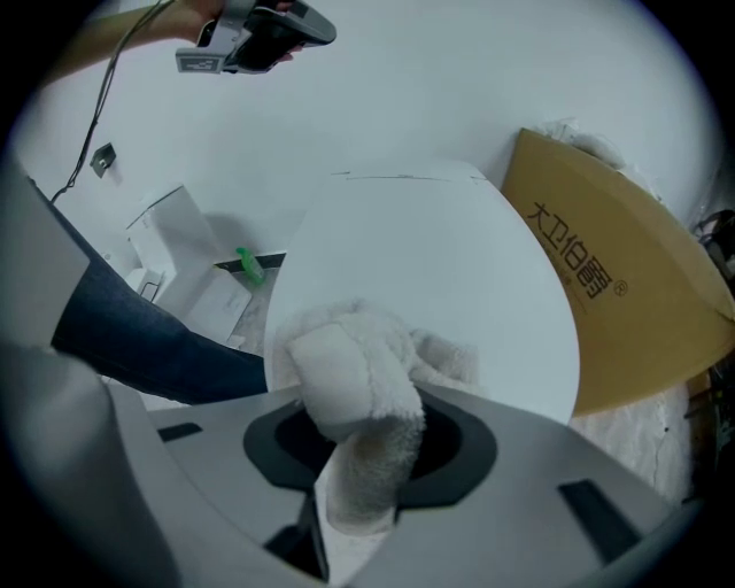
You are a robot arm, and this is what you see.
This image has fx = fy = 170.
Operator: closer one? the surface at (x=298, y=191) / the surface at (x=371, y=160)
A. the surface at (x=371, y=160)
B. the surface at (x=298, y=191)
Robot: A
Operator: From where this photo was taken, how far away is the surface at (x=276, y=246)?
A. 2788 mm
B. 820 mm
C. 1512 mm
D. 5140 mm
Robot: B
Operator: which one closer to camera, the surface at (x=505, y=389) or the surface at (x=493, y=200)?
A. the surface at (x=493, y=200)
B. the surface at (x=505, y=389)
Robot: B
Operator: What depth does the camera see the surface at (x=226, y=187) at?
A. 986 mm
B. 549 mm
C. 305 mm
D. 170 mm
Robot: B
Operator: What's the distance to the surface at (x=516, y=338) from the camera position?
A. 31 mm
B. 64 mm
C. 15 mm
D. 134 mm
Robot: D
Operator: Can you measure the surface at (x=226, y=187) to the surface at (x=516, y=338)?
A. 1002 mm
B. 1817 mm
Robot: A
